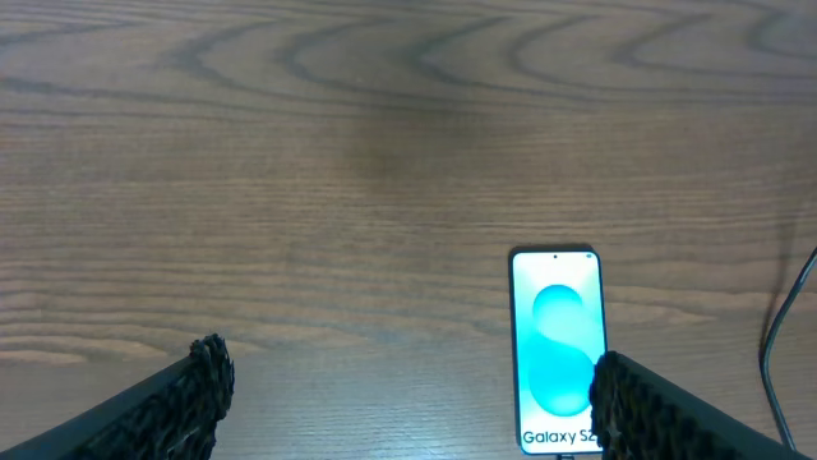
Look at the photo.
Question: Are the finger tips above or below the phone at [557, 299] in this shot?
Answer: Below.

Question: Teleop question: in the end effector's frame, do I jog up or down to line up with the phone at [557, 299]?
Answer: Down.

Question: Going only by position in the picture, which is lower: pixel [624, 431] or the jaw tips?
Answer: Pixel [624, 431].

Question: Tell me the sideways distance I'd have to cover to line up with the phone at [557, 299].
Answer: Right by 11.8 cm.

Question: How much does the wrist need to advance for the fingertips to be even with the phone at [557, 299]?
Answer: 20.5 cm.

